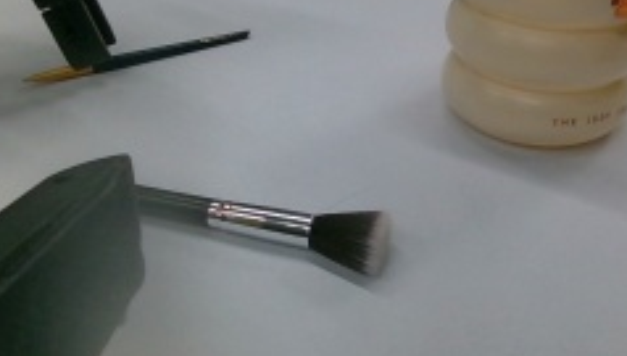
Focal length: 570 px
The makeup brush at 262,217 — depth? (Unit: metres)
It's about 0.239 metres away.
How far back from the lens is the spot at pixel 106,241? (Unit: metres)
Somewhere near 0.079 metres.
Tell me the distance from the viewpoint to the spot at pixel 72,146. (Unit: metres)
Roughly 0.310 metres.
